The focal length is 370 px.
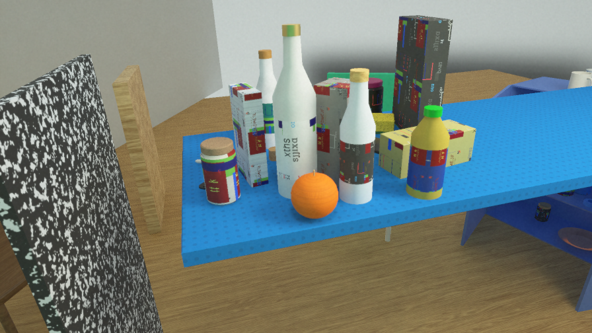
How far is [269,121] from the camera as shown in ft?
2.920

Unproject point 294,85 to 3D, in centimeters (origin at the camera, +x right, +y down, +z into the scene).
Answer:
(-0.3, -13.3, 61.0)

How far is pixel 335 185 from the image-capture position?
612 millimetres

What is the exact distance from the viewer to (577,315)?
1.565 meters

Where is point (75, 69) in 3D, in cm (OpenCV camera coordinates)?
(-45.9, -20.3, 77.5)

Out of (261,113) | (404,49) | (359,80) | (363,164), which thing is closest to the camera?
(359,80)

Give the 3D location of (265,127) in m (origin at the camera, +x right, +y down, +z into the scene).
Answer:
(-0.073, -0.093, 0.897)

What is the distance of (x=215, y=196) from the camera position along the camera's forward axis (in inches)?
26.18

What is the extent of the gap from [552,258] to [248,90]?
6.380 ft

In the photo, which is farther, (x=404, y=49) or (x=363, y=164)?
(x=404, y=49)

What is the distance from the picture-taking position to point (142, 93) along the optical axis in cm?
231.6

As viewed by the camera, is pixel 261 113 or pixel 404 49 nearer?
pixel 261 113

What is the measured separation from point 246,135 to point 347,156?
192 millimetres

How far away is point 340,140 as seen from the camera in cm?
63.9

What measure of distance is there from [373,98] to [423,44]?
0.237 m

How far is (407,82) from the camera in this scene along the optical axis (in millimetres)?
932

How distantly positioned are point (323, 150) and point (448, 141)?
223 mm

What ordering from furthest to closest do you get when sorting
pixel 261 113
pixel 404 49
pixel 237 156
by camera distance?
pixel 404 49
pixel 237 156
pixel 261 113

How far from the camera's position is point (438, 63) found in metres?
0.824

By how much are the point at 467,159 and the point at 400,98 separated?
268 millimetres

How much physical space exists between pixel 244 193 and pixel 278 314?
1.093 metres

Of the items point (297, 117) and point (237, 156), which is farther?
point (237, 156)

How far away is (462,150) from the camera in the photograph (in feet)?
2.587
